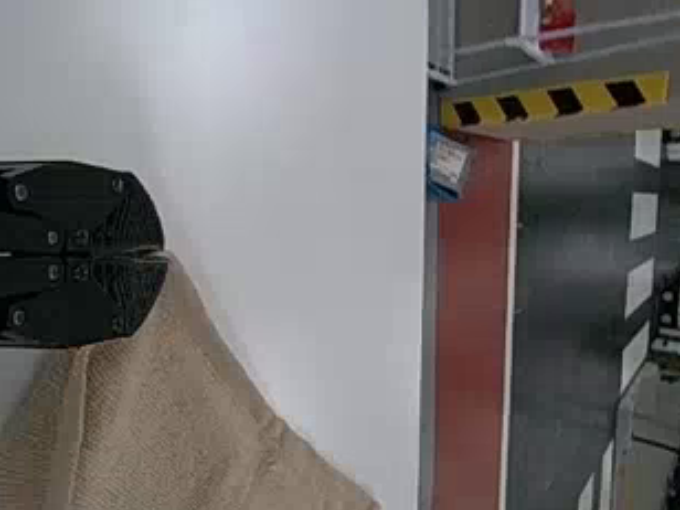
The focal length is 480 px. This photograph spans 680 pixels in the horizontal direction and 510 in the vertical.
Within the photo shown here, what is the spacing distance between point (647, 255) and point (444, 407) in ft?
19.14

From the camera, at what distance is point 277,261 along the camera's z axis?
0.964 ft

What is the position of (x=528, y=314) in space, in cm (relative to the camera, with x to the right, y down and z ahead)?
(121.2, 38.4, 311.1)

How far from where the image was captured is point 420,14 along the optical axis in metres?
0.39

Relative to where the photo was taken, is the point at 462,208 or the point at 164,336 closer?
the point at 164,336

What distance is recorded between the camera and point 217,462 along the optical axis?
0.26 m

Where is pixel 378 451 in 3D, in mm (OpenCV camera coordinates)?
(32, 162, 396)

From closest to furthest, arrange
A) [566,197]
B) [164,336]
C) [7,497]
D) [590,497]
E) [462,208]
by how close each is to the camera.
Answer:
1. [7,497]
2. [164,336]
3. [462,208]
4. [566,197]
5. [590,497]

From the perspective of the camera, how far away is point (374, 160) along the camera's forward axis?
0.36 m

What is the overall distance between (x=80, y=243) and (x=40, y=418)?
9.2 cm

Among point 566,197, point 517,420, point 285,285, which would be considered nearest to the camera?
point 285,285

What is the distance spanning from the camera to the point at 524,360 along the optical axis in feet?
10.23

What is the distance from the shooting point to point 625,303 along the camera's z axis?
573.9 cm

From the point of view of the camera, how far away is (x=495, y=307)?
106.24 inches

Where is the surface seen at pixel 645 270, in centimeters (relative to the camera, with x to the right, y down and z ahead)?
(421.2, 21.2, 668.2)

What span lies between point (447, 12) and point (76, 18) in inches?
78.39

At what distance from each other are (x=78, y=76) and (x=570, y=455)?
4.87 meters

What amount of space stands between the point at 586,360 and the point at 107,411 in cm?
487.0

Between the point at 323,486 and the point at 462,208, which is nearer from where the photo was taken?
the point at 323,486

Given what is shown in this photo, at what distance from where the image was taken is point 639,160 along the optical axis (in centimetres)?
582.4

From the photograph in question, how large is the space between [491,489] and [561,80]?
2.29 metres

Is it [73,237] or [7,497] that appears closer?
[73,237]

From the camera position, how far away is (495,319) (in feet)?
8.88
